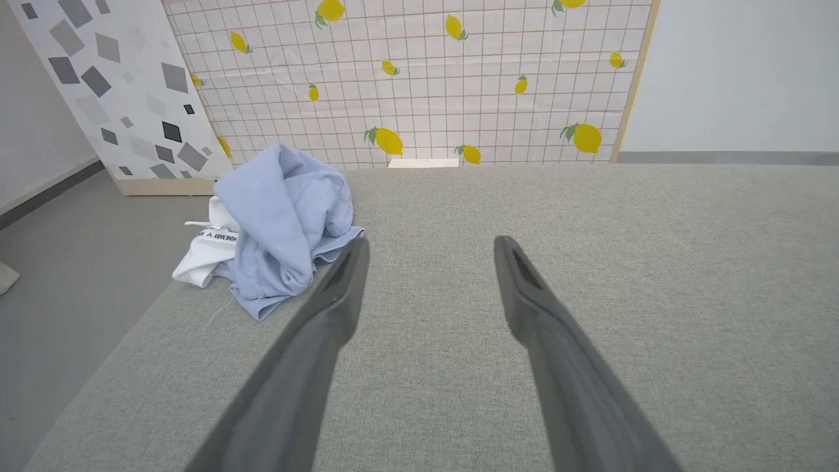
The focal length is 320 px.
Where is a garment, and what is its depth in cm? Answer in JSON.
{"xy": [284, 194], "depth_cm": 29.5}
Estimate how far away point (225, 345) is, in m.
0.262
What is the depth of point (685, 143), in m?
1.081
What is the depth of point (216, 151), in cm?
107.9
